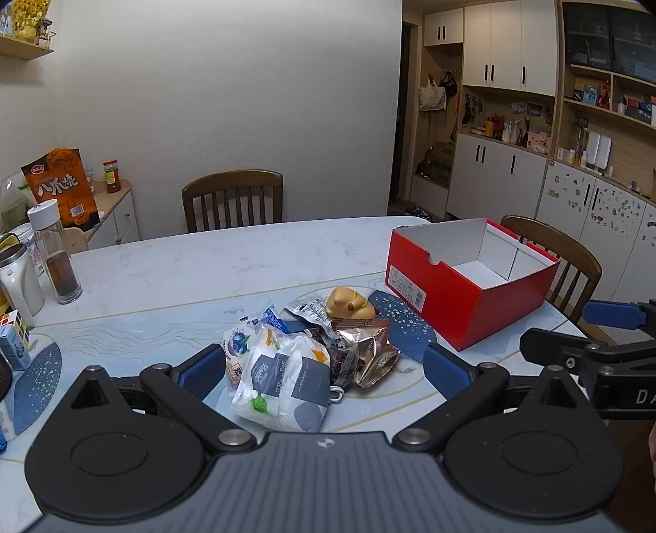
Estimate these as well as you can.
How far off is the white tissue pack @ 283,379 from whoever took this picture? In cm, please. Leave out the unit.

29

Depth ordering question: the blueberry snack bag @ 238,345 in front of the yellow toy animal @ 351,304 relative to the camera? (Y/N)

Y.

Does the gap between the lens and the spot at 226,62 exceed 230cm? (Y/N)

N.

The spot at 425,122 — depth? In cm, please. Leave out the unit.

292

